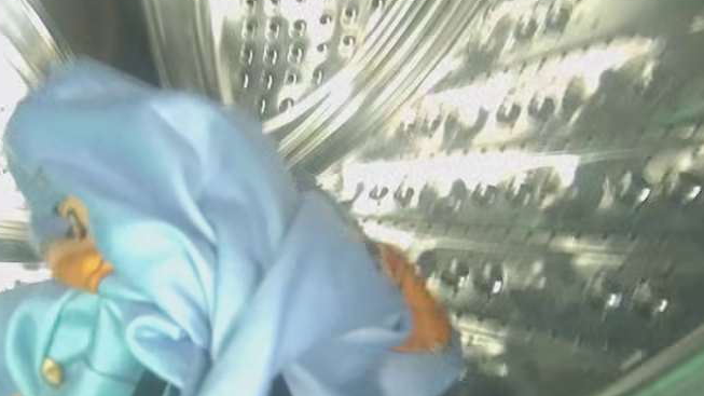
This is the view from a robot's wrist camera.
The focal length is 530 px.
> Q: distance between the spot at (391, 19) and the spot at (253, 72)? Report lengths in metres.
0.085 m
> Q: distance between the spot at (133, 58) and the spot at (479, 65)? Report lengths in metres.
0.188 m
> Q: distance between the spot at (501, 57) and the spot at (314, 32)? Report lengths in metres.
0.105 m
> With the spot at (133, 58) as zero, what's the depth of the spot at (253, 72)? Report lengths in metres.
0.045 m
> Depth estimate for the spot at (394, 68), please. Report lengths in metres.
0.344 m
